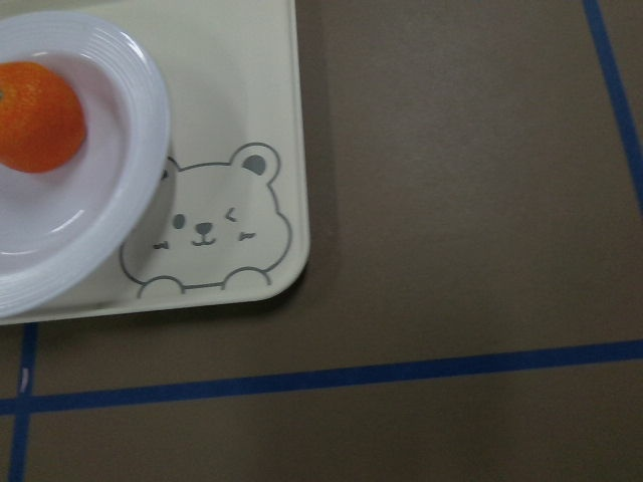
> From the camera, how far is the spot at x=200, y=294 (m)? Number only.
0.292
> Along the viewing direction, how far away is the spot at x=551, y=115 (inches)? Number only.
11.8
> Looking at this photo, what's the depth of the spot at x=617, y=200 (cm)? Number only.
28.1
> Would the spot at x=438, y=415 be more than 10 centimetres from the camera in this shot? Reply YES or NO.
YES.
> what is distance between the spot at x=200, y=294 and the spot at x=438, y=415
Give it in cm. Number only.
15.9
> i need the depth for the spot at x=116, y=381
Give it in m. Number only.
0.289
